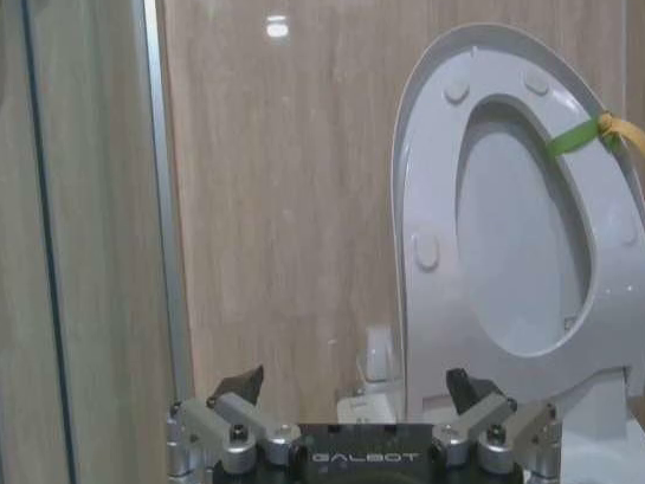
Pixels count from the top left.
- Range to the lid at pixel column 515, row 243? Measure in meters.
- 0.629 meters
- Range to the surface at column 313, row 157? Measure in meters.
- 0.897 meters
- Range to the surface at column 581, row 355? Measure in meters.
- 0.540 meters
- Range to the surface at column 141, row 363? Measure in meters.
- 0.752 meters
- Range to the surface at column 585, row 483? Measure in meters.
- 0.536 meters
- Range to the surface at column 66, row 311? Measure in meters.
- 0.502 meters
